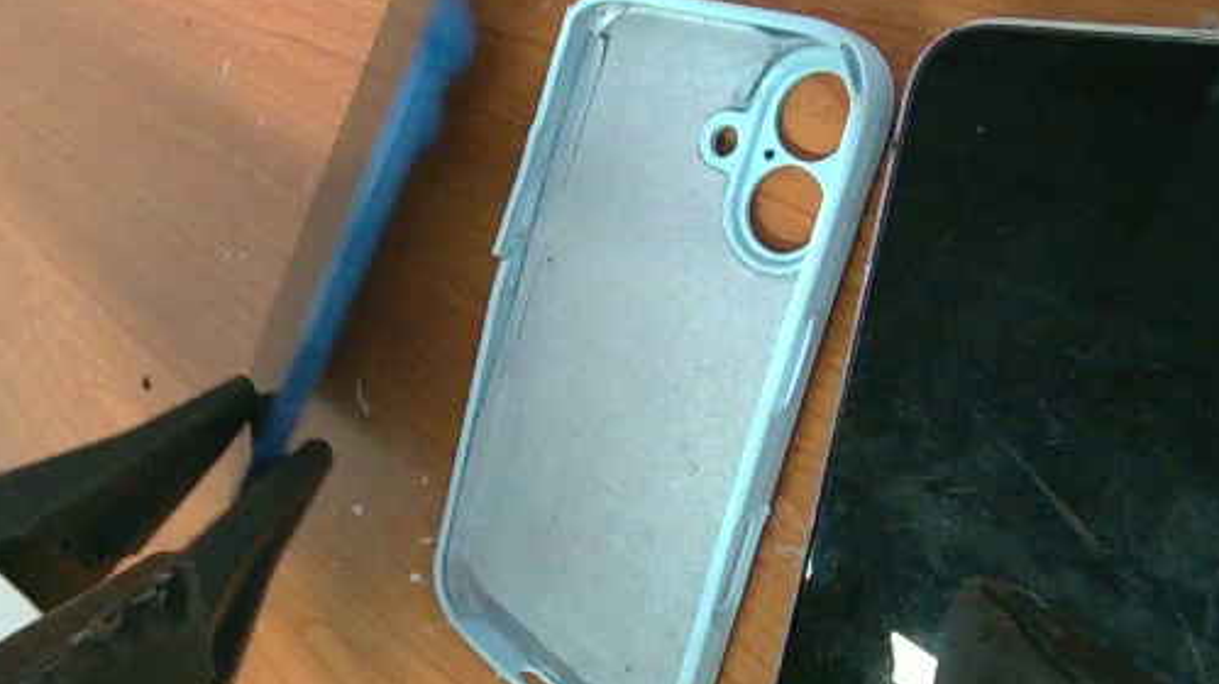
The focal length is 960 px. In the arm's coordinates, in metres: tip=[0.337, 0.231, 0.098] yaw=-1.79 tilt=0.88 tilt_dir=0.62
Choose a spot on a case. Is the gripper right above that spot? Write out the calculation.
Case: at (651, 340)
Spot straight below the gripper: (917, 497)
Offset right in the image ≈ -0.057 m
Offset up in the image ≈ 0.025 m
Image right, in the arm's axes = (cos(yaw), sin(yaw)) = (cos(-1.79), sin(-1.79)) = (-0.217, -0.976)
Image up, in the arm's axes = (-sin(yaw), cos(yaw)) = (0.976, -0.217)
Move = offset right × image right + offset up × image up = -0.057 × (-0.217, -0.976) + 0.025 × (0.976, -0.217) = (0.037, 0.050) m
New position = tip + move = (0.337, 0.231) + (0.037, 0.050) = (0.374, 0.281) m
Distance to move = √(0.037² + 0.050²) = 0.062 m
Lined up (within 0.02 m)? 0.062 ≥ 0.02, so no
